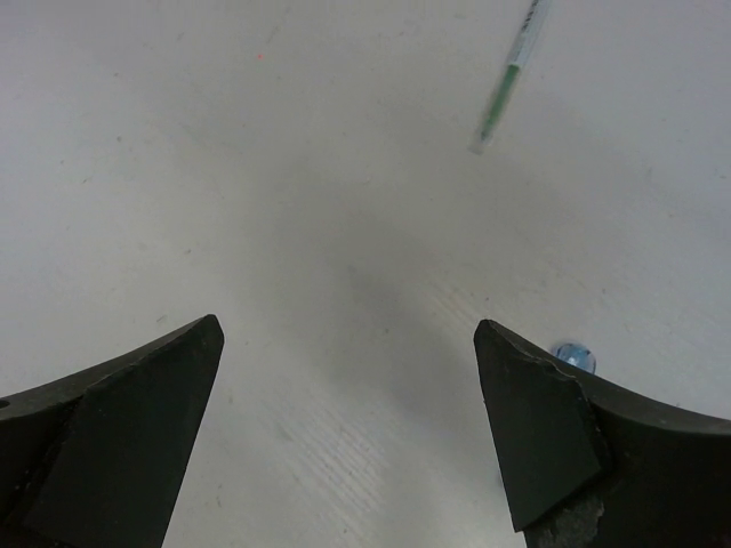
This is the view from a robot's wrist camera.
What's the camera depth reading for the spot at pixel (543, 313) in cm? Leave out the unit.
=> 24.2
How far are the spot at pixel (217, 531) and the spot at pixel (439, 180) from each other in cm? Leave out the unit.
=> 23.8
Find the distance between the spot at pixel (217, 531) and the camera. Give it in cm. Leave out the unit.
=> 25.2
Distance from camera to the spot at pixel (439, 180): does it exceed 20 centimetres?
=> Yes
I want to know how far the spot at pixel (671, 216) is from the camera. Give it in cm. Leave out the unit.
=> 24.0
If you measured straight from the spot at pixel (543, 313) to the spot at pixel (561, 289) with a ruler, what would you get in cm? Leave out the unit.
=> 1.7
